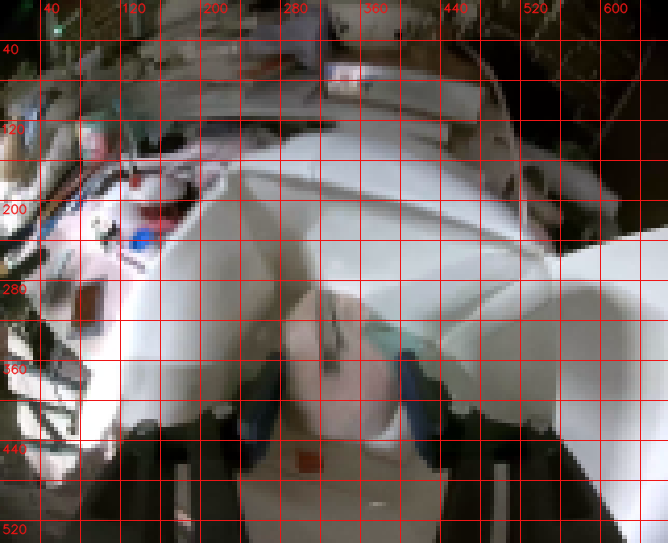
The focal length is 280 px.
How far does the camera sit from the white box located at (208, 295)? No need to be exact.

About 12 cm.

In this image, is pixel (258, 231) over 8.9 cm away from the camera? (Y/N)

Y.

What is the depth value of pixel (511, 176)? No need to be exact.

About 21 cm.

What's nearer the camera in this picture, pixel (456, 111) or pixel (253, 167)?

Pixel (253, 167).

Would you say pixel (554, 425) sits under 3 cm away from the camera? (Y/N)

N.

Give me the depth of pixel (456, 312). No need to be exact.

About 15 cm.

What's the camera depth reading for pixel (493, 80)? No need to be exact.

About 19 cm.

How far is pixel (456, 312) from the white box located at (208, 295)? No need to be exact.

About 13 cm.

